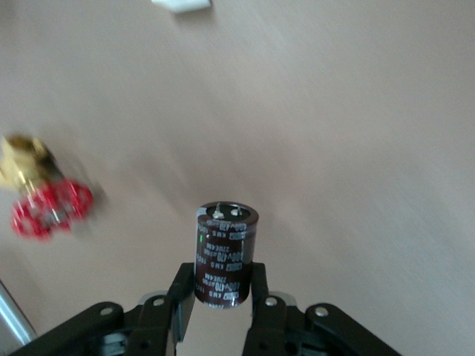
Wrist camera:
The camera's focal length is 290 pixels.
Query: Longest side of the dark maroon electrolytic capacitor at (226, 222) — how long? Measure in centimetres.
Result: 5.3 cm
Query: Tell me if the dark maroon electrolytic capacitor at (226, 222) would slide into a 3.9 cm opening without touching the sides. Reply YES or NO.
Result: YES
